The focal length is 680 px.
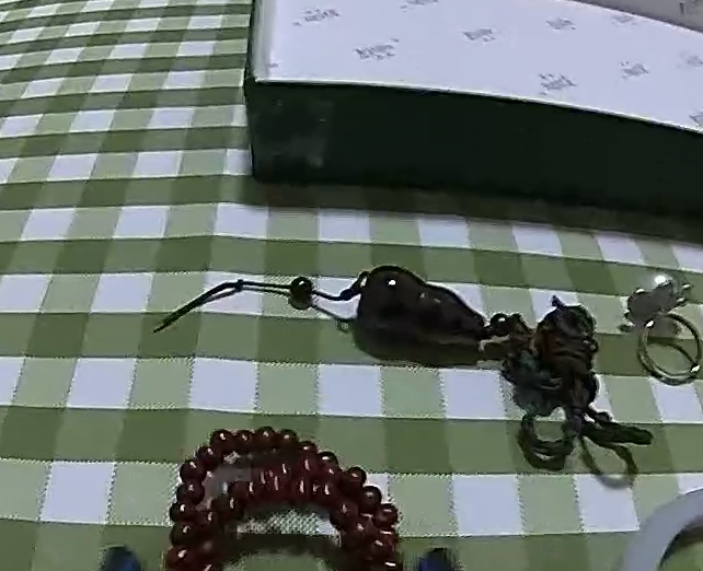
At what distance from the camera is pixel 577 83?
0.916 ft

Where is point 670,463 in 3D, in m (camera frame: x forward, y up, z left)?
(0.149, -0.040, -0.080)

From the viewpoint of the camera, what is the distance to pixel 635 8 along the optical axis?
365 millimetres

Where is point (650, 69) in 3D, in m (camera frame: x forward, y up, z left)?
(0.307, 0.114, -0.151)

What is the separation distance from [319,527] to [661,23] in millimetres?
373

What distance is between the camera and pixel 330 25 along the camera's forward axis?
11.48 inches

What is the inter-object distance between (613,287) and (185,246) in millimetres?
124

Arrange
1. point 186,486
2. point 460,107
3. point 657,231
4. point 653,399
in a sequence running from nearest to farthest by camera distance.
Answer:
point 186,486 < point 653,399 < point 460,107 < point 657,231

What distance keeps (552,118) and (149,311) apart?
0.411 ft

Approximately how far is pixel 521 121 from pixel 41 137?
16.1 centimetres

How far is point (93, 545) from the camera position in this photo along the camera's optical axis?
12.1cm

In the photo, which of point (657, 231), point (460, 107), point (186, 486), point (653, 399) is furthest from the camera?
point (657, 231)

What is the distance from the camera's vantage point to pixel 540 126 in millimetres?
191

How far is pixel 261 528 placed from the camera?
0.420 ft

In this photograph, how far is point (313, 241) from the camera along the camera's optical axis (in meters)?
0.189

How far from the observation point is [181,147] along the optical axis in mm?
218

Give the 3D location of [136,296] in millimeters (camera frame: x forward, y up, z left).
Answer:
(169, -2, 55)

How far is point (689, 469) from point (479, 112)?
0.365 ft

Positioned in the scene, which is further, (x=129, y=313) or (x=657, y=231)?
(x=657, y=231)

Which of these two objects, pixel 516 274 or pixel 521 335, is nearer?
pixel 521 335

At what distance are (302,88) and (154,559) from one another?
0.126m

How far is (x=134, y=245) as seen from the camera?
7.21 inches

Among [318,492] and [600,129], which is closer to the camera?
[318,492]
